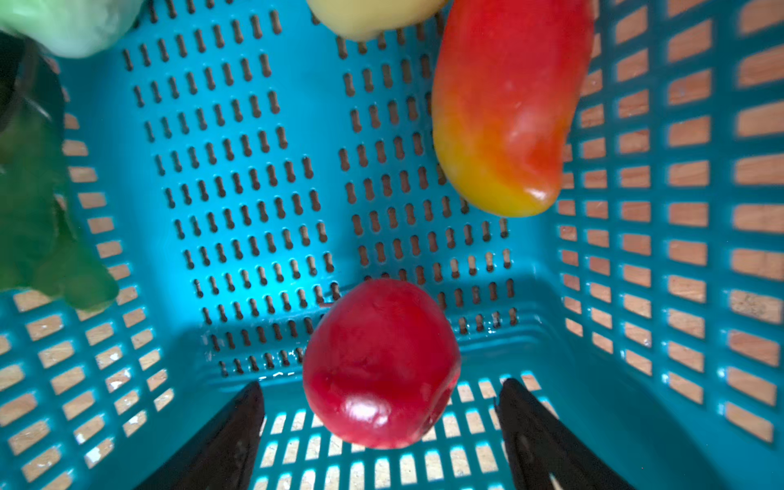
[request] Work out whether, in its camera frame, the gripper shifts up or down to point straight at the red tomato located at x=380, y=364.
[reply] up
